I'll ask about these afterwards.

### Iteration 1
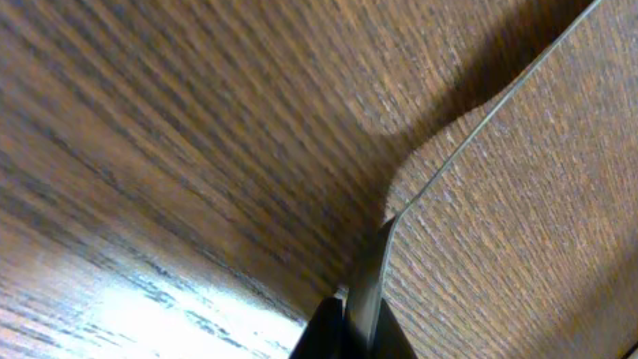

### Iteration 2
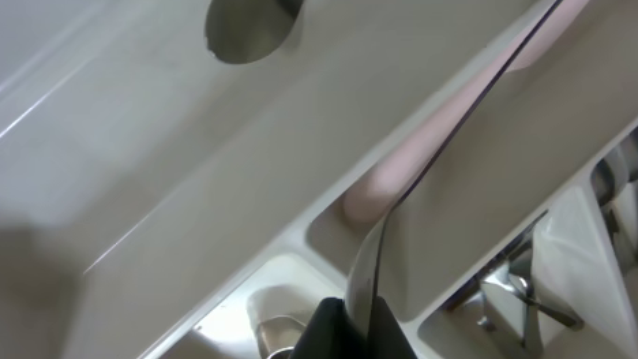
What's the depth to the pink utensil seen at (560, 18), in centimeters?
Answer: 18.2
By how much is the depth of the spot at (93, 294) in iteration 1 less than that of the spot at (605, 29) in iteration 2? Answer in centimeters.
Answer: 11.1
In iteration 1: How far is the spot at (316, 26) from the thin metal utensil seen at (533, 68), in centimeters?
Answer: 5.1
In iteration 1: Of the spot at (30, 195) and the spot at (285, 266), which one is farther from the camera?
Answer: spot at (285, 266)
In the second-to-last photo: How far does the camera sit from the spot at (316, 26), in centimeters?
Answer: 7.0
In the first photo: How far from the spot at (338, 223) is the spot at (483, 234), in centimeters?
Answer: 4.2
